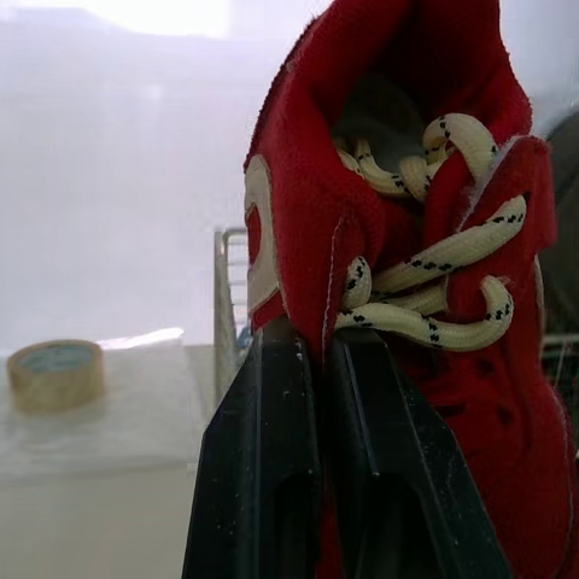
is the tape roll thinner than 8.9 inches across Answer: yep
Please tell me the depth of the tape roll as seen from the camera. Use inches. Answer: 20 inches
